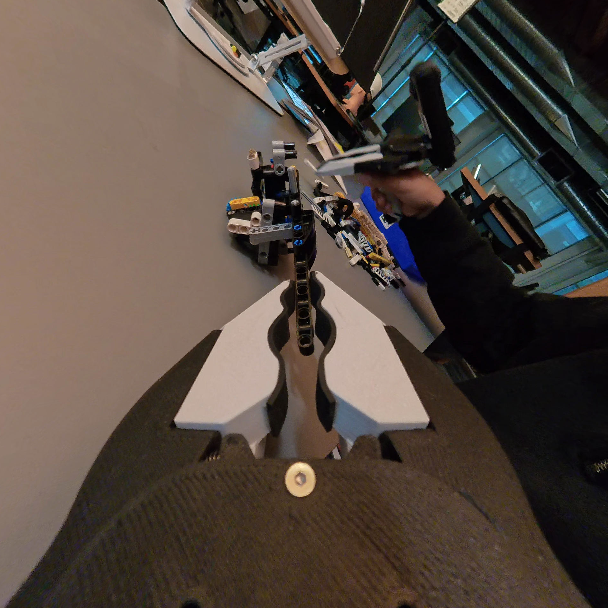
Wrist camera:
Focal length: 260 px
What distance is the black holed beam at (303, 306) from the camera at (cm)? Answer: ~13.1 cm
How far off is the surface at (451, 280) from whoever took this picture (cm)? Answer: ~41.3 cm
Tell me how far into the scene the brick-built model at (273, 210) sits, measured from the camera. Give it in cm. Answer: ~17.7 cm
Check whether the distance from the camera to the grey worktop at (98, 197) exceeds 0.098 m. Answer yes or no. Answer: Yes
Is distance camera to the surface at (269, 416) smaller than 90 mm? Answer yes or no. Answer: Yes
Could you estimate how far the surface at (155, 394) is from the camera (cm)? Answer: ~7.1 cm
